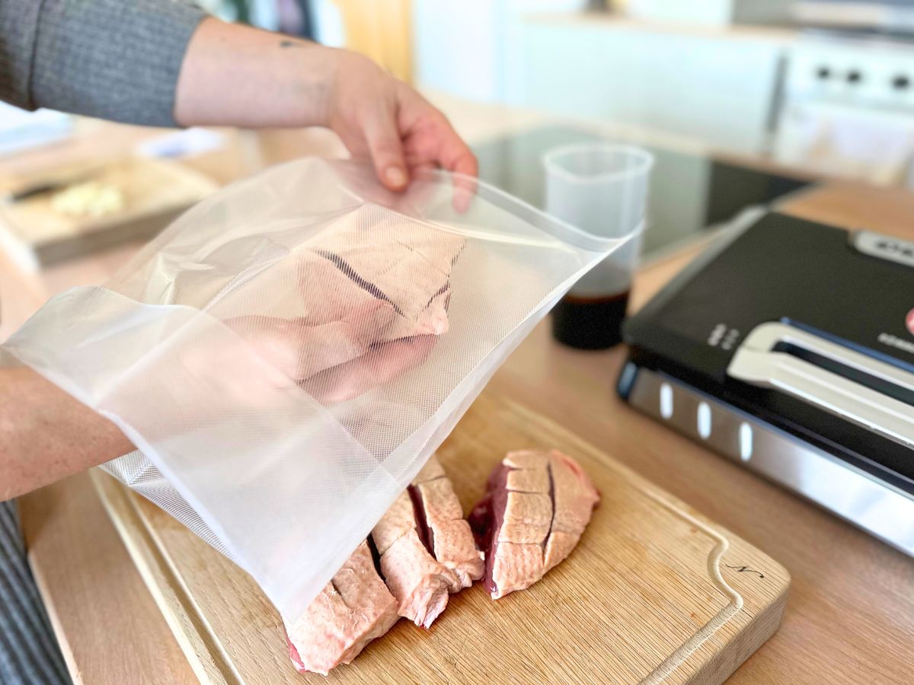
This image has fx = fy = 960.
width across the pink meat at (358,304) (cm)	9.8
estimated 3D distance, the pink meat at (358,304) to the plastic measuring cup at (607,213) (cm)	26.9
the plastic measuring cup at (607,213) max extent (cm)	16.5
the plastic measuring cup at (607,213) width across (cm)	7.8
